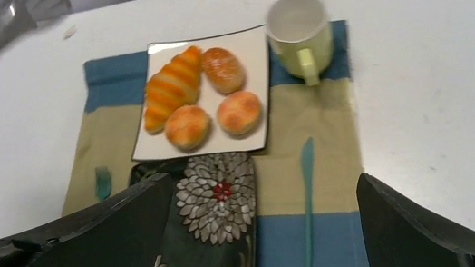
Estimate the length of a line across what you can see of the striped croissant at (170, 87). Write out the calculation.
Physical span ≈ 6.5 cm
Edges: (157, 73), (185, 104)
Apparent span = √((185 - 157)² + (104 - 73)²) = 42 px
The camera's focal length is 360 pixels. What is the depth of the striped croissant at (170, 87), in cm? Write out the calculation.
Distance = focal length · physical span / apparent span = 360 · 6.5 / 42 = 55.7 cm
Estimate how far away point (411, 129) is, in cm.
47.4
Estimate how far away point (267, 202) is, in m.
0.479
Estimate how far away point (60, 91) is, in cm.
66.5
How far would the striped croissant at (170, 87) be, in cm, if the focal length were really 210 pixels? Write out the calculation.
Distance = focal length · physical span / apparent span = 210 · 6.5 / 42 = 32.5 cm
